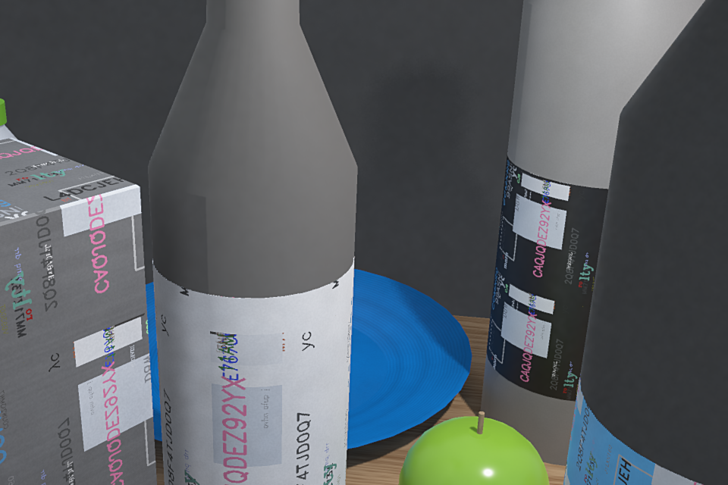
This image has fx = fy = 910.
**Question:** the camera and point <197, 349> less than 7 inches apart?
**Answer:** Nope

**Question:** So how far is point <223, 483> from point <48, 452> in inches?
**Answer:** 3.1 inches

**Question:** Now determine: point <223, 483> or point <674, 101>, which is farther from the camera?
**Answer:** Point <223, 483>

**Question:** If I drew a straight line from point <486, 405> to point <197, 349>, how long would it be in inches?
**Answer:** 9.0 inches

**Question:** What depth would a depth sensor at the camera report for point <486, 405> in inches?
**Answer:** 20.0 inches

**Question:** depth of point <48, 452>
Use inches.
**Answer:** 11.2 inches

**Question:** How far into the scene is point <540, 180>, counting from the camera in inches?
**Answer:** 17.1 inches

**Question:** Range to point <269, 174> in inches?
**Answer:** 11.8 inches

